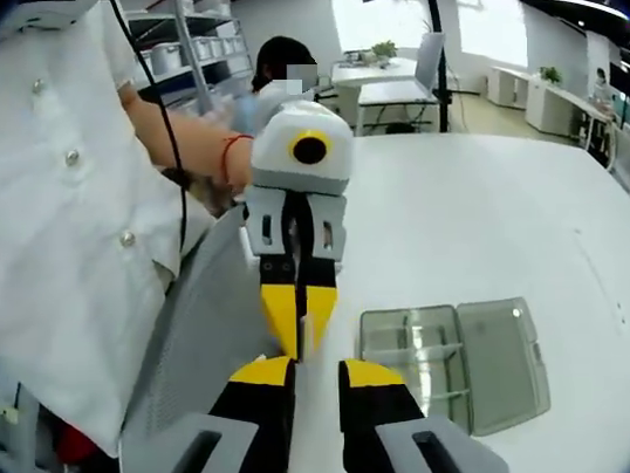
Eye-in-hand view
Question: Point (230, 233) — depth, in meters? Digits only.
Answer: 0.298

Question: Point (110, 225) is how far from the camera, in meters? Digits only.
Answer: 0.142

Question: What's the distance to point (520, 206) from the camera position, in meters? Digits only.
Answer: 0.399

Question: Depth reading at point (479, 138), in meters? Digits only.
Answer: 0.641

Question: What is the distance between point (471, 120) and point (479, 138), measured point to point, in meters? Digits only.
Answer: 2.744

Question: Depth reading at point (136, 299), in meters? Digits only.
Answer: 0.159

